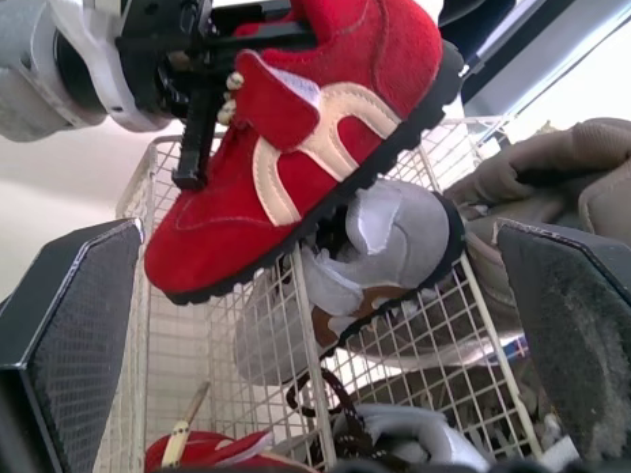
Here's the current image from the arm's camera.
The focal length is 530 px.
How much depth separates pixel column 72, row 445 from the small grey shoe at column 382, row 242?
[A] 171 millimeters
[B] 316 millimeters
A
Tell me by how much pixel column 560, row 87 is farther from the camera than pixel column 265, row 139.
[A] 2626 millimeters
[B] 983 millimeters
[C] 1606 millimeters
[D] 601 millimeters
B
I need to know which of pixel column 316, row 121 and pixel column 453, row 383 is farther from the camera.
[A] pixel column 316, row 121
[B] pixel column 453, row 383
B
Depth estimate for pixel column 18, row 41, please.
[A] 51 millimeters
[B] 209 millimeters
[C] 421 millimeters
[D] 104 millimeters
B
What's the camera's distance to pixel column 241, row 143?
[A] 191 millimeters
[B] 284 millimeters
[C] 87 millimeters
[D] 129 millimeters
A
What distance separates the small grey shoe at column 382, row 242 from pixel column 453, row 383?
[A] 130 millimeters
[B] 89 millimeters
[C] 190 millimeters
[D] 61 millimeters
B
